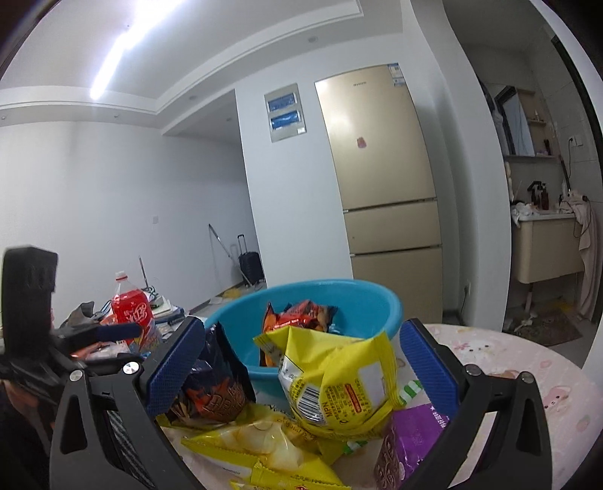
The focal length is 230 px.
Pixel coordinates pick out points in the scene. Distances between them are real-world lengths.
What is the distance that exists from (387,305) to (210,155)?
360.1 centimetres

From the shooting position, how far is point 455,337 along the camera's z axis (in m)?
0.35

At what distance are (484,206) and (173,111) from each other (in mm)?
3085

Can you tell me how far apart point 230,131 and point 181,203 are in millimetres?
1384

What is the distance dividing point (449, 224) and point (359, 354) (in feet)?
5.77

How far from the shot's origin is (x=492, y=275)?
3.390 feet

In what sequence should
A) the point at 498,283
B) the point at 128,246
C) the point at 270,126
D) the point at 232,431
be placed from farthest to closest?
the point at 128,246
the point at 270,126
the point at 498,283
the point at 232,431

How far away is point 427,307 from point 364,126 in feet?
3.53

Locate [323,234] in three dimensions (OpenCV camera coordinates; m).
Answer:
(0.184, -0.143, 1.896)

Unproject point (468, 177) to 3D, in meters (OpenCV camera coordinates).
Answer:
(0.990, -0.440, 1.056)

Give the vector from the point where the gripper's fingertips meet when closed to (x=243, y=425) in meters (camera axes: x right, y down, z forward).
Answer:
(-0.050, 0.112, 0.023)

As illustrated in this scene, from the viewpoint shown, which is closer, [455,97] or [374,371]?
[374,371]

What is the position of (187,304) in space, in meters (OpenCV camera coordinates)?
(-1.481, 0.686, 2.719)

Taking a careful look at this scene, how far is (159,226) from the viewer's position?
2.43 m

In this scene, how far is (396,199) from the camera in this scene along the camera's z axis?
1.13m

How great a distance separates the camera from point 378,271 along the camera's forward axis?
125.0 centimetres

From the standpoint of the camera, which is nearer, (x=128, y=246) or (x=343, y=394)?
(x=343, y=394)

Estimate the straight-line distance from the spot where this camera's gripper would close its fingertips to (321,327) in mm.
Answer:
285

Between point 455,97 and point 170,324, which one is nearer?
point 170,324

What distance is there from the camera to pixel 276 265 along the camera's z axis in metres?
2.13

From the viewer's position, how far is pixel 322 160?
175.2 centimetres

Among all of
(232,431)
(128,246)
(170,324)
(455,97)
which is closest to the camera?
(232,431)

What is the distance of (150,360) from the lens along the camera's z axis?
67 millimetres

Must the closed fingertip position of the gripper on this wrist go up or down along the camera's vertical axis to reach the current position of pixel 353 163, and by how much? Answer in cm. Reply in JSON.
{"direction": "up", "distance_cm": 51.8}

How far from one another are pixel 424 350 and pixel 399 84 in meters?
1.40

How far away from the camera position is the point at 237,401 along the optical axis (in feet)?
0.58

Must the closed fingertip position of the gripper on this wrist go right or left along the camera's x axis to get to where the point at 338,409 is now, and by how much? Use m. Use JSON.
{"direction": "right", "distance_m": 0.023}
